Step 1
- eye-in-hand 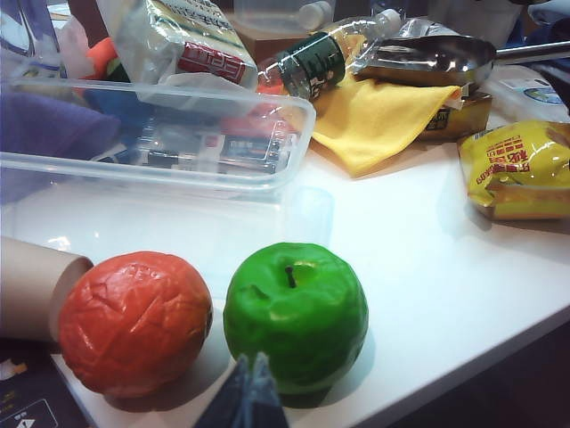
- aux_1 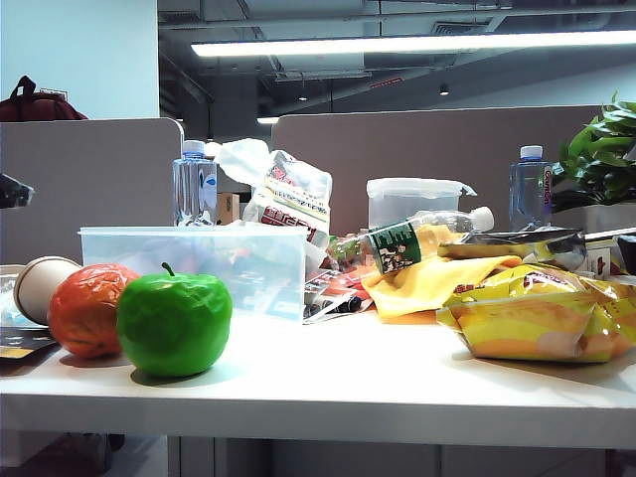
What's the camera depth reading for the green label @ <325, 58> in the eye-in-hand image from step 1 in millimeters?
457 millimetres
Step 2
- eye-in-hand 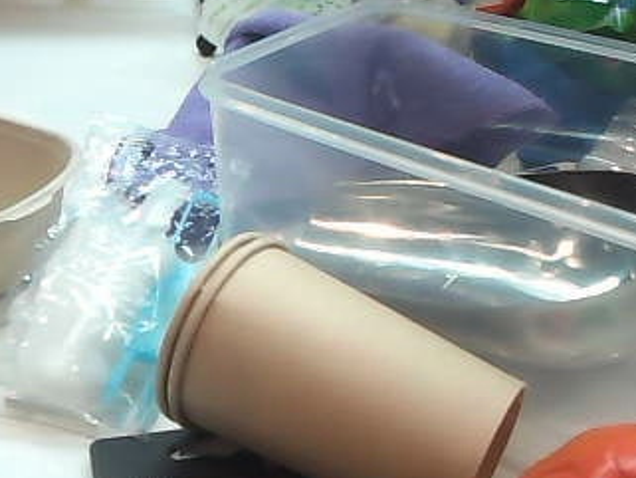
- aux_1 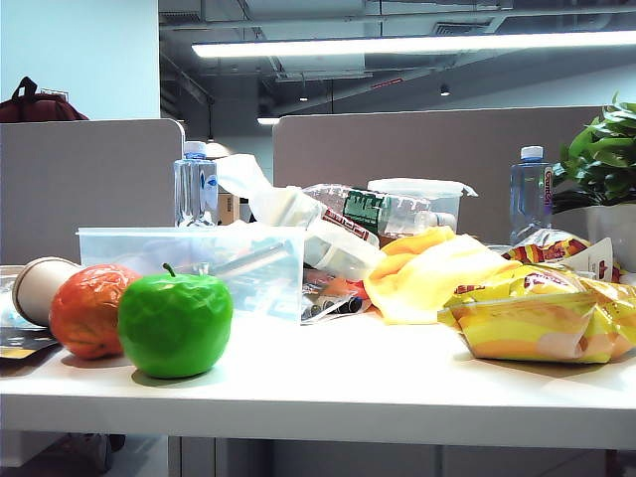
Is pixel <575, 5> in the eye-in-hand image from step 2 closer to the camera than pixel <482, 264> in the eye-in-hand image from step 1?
no
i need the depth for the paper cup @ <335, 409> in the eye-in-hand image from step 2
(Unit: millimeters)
261 millimetres
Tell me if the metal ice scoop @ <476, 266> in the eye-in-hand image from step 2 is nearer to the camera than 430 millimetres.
yes
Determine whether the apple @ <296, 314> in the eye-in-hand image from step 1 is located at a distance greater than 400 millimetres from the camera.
no
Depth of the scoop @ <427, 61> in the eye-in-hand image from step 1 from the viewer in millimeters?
509 millimetres
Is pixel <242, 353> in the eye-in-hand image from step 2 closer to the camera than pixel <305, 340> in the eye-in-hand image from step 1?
no
